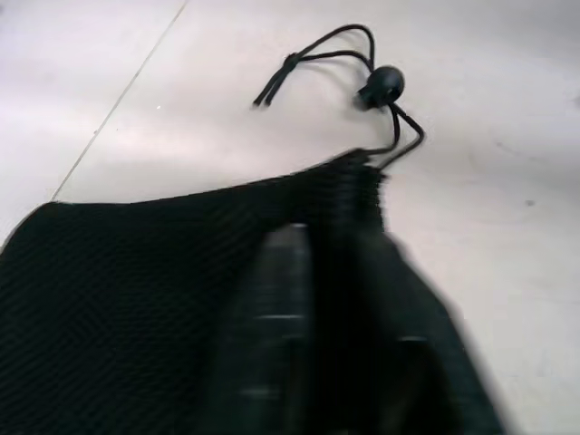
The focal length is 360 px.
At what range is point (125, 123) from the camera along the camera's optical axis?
0.168m

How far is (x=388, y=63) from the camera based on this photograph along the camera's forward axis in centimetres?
15.6

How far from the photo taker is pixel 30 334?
0.385ft

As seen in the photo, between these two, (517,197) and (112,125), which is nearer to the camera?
(517,197)

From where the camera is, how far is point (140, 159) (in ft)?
0.510

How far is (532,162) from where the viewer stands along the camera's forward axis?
12.8 cm

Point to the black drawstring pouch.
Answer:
(137,290)

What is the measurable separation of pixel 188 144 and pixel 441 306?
0.125m

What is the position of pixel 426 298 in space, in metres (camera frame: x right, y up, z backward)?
(0.024, -0.014, -0.063)

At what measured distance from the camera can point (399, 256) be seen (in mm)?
71

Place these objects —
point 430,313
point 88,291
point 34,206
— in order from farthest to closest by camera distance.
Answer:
point 34,206
point 88,291
point 430,313

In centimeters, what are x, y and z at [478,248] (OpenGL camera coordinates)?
(6.3, -1.0, -11.8)

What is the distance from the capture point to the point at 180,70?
0.580 feet

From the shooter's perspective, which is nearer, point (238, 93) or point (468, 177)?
point (468, 177)

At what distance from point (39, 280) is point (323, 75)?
0.139 meters

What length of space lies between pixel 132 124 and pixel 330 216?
121mm

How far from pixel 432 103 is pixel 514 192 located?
0.155ft

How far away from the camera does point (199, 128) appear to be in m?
0.159
